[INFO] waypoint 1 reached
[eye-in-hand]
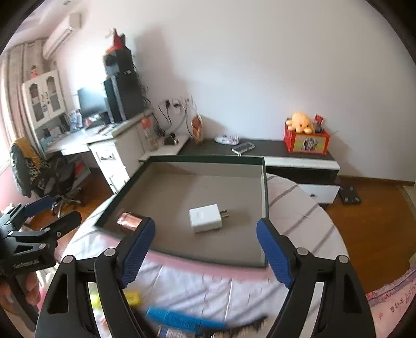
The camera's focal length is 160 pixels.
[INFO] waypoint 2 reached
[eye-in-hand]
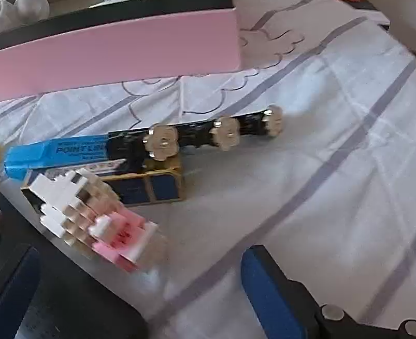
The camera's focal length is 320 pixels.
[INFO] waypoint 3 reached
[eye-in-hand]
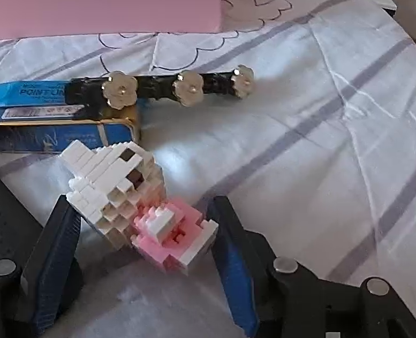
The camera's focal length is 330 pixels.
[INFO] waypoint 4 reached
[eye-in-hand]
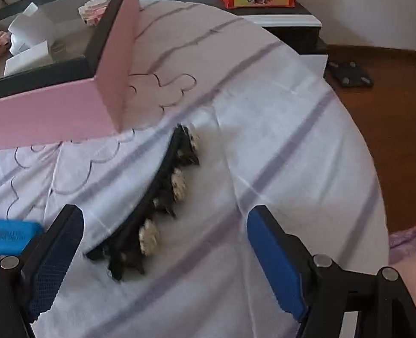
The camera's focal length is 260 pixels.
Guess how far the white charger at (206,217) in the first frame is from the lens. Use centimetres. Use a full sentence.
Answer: The distance between the lens and the white charger at (206,217) in the first frame is 25.7 centimetres.
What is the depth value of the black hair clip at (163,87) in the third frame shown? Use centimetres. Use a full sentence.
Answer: The black hair clip at (163,87) in the third frame shown lies at roughly 14.1 centimetres from the camera.
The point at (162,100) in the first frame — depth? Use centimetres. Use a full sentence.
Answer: The point at (162,100) in the first frame has a depth from the camera of 120.6 centimetres.
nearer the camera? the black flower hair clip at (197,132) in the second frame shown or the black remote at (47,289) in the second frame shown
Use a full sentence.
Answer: Depth-wise, of the black flower hair clip at (197,132) in the second frame shown and the black remote at (47,289) in the second frame shown, the nearer is the black remote.
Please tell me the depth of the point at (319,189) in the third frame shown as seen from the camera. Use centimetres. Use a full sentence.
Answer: The depth of the point at (319,189) in the third frame shown is 13.3 centimetres.
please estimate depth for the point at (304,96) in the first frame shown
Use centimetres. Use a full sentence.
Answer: From the look of it, the point at (304,96) in the first frame shown is 91.8 centimetres from the camera.
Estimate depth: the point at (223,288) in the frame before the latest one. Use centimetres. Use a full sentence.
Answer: From the look of it, the point at (223,288) in the frame before the latest one is 10.8 centimetres from the camera.
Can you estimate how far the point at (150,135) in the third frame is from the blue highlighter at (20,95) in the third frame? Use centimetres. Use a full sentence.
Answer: The blue highlighter at (20,95) in the third frame and the point at (150,135) in the third frame are 7.4 centimetres apart.
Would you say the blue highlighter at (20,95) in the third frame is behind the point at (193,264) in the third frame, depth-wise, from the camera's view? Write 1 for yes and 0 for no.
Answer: 1
